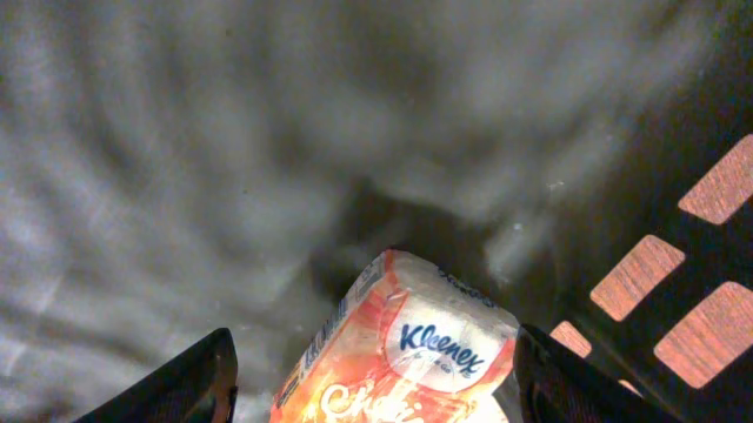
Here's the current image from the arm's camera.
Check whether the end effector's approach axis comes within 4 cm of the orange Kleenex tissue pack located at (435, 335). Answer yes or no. yes
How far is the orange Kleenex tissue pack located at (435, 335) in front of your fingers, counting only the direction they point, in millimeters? 15 mm
